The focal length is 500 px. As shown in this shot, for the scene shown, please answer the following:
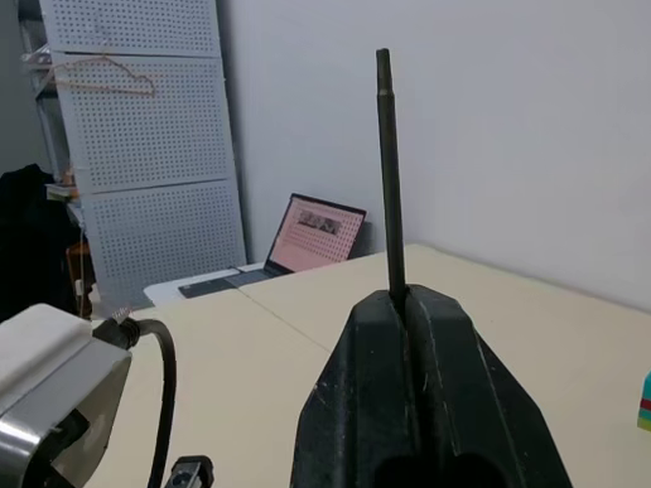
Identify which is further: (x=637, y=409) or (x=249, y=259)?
(x=249, y=259)

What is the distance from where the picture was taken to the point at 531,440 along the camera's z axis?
0.060m

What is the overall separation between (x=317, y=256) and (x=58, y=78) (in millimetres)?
749

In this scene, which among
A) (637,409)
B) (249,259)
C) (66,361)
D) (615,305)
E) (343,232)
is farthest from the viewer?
(249,259)

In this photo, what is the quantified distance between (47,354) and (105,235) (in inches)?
51.50

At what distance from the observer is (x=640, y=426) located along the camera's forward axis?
385 millimetres

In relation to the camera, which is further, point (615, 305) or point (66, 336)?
point (615, 305)

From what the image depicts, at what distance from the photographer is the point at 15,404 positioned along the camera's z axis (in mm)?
99

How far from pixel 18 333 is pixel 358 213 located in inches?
36.57

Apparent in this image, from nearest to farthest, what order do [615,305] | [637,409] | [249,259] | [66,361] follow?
1. [66,361]
2. [637,409]
3. [615,305]
4. [249,259]

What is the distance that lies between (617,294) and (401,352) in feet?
2.208

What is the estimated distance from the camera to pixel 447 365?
6.7cm

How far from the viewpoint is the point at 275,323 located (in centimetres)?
65.4

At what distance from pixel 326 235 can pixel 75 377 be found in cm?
99.4

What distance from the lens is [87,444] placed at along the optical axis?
4.79 inches

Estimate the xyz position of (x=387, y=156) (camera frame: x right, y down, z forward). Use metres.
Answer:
(0.012, -0.017, 0.098)

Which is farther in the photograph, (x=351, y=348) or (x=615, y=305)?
(x=615, y=305)

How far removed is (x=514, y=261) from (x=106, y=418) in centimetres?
71.9

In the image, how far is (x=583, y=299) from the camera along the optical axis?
64.4cm

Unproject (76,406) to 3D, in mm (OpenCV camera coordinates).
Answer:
(-53, 35, 107)

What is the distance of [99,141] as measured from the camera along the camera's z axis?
1.276 meters

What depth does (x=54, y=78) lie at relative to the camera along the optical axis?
1208 millimetres

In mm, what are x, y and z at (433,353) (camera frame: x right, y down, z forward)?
(15, 16, 70)
